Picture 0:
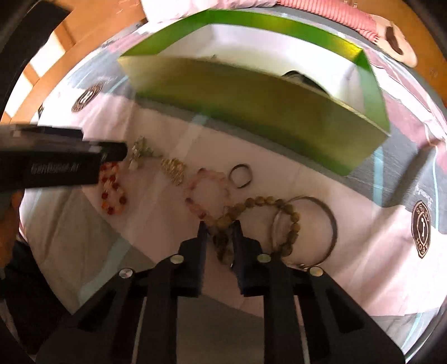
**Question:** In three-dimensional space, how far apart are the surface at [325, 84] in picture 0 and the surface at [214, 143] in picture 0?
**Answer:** 19.1 cm

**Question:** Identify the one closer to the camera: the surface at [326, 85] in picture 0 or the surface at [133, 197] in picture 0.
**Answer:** the surface at [133, 197] in picture 0

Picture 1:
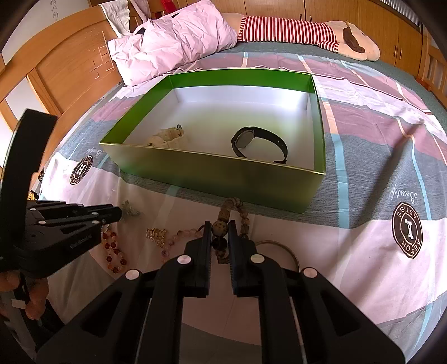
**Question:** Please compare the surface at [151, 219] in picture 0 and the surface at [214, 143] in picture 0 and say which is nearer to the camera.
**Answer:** the surface at [151, 219] in picture 0

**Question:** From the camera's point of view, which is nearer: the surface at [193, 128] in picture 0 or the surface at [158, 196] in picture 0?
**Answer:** the surface at [158, 196] in picture 0

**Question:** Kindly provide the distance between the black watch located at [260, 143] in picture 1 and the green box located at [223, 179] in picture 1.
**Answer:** 10.3 cm

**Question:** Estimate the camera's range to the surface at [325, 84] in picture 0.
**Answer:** 18.6 cm

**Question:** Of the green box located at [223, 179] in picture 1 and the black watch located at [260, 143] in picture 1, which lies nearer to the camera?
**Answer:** the green box

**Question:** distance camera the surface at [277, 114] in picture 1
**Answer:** 26.6 cm

